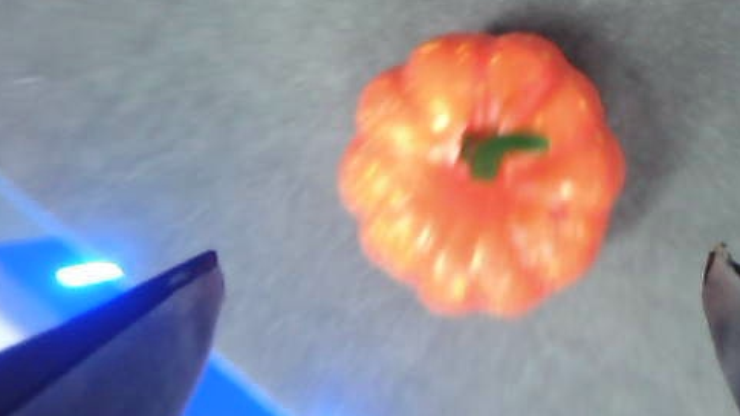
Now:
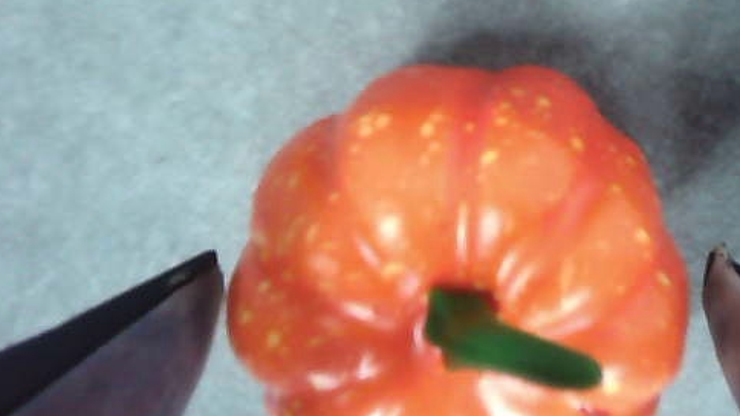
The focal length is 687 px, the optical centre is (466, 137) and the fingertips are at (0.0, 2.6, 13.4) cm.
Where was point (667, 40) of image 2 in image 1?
[613, 28]
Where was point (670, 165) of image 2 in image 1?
[624, 107]
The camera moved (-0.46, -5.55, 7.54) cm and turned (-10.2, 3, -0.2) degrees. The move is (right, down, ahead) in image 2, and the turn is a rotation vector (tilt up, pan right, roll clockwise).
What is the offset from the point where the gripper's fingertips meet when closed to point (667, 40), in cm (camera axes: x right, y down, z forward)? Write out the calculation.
Same point in image 1: (613, 28)
Lens distortion: small
With the camera's turn undone = (613, 28) rotated by (10.2, -3, 0.2) degrees = (582, -100)
Parallax in y = -100 − 40 = -140 px
Pixels from centre = -100 − 137 = -237 px
Depth = (focal length × move down − pixels from centre × move ahead) ÷ parallax = (687 × (-5.55) − (-237) × 7.54) ÷ (-140) = (-3812.85 − (-1786.98)) ÷ (-140) = -2025.87 ÷ (-140) = 14.5 cm
Right of the camera = (x − centre x) × depth ÷ focal length = (667 − 466) × 14.5 ÷ 687 = 4.2 cm
Down from the camera = (y − centre y) × depth ÷ focal length = (40 − 137) × 14.5 ÷ 687 = -2.0 cm
From the fingertips = (right, down, depth) − fingertips = (4.2, -2.0, 14.5) − (0.0, 2.6, 13.4) = (4.2, -4.6, 1.1) cm
Between the fingers? no
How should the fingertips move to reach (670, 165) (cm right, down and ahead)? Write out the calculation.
Same point in image 1: (624, 107)
Lens distortion: small
With the camera's turn undone = (624, 107) rotated by (10.2, -3, 0.2) degrees = (590, -16)
Parallax in y = -16 − 165 = -181 px
Pixels from centre = -16 − 137 = -153 px
Depth = (focal length × move down − pixels from centre × move ahead) ÷ parallax = (687 × (-5.55) − (-153) × 7.54) ÷ (-181) = (-3812.85 − (-1153.62)) ÷ (-181) = -2659.23 ÷ (-181) = 14.7 cm
Right of the camera = (x − centre x) × depth ÷ focal length = (670 − 466) × 14.7 ÷ 687 = 4.4 cm
Down from the camera = (y − centre y) × depth ÷ focal length = (165 − 137) × 14.7 ÷ 687 = 0.6 cm
From the fingertips = (right, down, depth) − fingertips = (4.4, 0.6, 14.7) − (0.0, 2.6, 13.4) = (4.4, -2.0, 1.3) cm
Between the fingers? no
